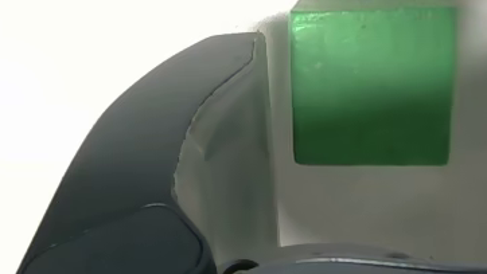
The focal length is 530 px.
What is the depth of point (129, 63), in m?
0.177
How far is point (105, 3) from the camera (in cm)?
17.3
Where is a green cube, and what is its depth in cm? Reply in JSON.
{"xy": [374, 79], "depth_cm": 13.1}
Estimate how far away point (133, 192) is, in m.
0.077
